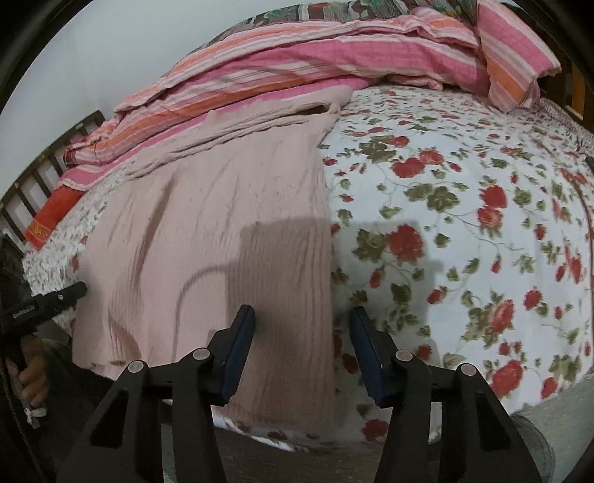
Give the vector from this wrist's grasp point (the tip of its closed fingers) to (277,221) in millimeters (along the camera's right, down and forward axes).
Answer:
(-15, -55, 7)

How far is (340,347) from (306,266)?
4.4 cm

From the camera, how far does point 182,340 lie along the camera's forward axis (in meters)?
0.119

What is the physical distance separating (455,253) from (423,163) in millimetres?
69

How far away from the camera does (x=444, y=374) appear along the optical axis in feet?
0.209

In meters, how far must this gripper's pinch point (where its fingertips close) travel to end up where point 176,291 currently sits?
0.085

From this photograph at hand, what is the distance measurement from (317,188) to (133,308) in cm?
16.1

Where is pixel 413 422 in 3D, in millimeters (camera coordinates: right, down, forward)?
(30, 46, 44)

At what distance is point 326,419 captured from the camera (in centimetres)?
8.8

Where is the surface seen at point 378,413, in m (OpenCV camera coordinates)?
(0.036, 0.075, 0.084)

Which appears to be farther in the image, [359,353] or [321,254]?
[321,254]

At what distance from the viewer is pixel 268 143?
0.207m

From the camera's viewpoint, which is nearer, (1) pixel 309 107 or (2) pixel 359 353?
(2) pixel 359 353

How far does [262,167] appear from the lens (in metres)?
0.175

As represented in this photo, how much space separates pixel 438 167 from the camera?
0.127 m

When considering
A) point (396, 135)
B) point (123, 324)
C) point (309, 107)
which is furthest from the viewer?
point (309, 107)

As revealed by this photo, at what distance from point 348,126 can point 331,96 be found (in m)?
0.108

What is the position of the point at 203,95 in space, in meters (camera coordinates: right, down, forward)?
(-0.251, -0.404, 0.443)

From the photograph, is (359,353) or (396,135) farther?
(396,135)

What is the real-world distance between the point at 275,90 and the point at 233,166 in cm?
39.0

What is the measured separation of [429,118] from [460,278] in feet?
0.642

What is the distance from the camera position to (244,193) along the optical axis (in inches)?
6.35

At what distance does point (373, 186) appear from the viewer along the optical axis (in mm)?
134

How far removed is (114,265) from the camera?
0.541ft

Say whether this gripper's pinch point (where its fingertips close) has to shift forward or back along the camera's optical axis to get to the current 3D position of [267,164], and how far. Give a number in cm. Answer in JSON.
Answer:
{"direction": "forward", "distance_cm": 4.8}

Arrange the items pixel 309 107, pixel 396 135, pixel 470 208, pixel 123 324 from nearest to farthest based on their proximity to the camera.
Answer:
pixel 470 208
pixel 123 324
pixel 396 135
pixel 309 107

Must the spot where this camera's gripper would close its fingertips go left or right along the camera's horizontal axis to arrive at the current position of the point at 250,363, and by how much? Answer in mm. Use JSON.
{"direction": "left", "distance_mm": 27}
